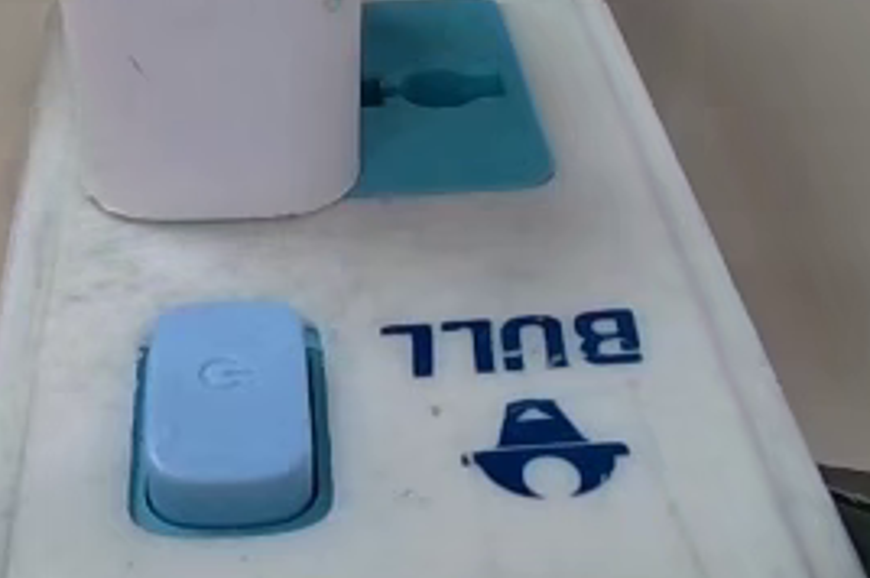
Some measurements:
In the real world, how wide is the switch? Roughly is fine. Answer: 1 centimeter.
Guess how far the switch is from the lens. Roughly is fine. Answer: 8 centimeters.
